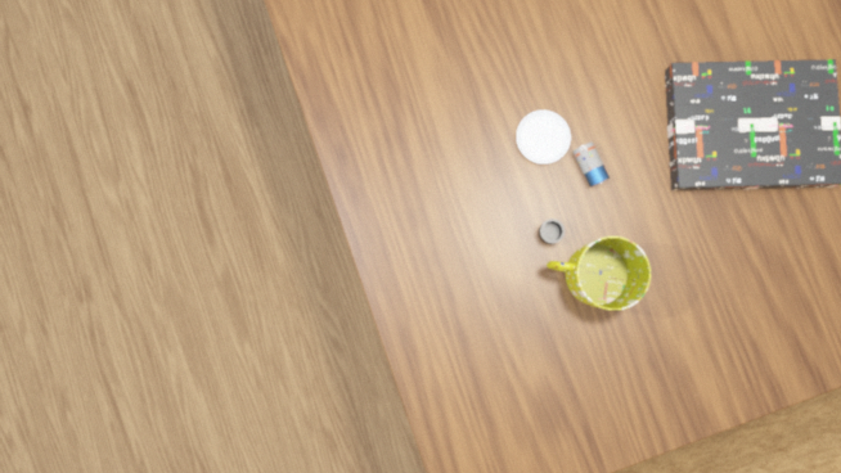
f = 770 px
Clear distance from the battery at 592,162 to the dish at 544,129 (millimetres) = 9
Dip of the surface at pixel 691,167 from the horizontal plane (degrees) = 0
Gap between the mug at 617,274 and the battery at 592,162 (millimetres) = 84
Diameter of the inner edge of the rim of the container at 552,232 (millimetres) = 29
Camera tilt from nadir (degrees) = 4
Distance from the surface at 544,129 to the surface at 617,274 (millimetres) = 247
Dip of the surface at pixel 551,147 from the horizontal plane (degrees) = 0
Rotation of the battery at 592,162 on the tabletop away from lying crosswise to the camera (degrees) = 65
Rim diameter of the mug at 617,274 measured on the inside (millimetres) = 96
